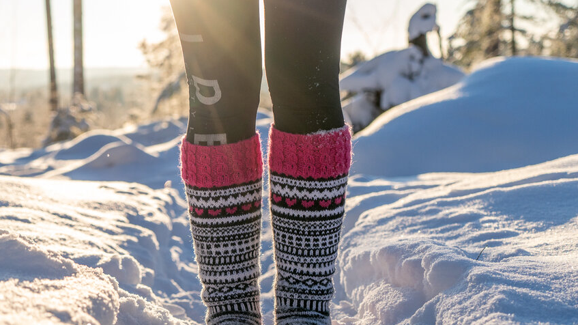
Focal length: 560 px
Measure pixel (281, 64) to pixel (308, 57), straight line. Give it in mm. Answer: approx 42 mm
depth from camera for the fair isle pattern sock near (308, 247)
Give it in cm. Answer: That's 88.0 cm.
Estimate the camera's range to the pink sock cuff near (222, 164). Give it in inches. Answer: Estimated at 35.2 in.
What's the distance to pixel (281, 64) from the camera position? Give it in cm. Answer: I'd estimate 86.8 cm.
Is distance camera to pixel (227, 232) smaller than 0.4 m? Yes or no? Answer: No
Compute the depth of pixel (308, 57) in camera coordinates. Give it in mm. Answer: Maybe 860 mm.
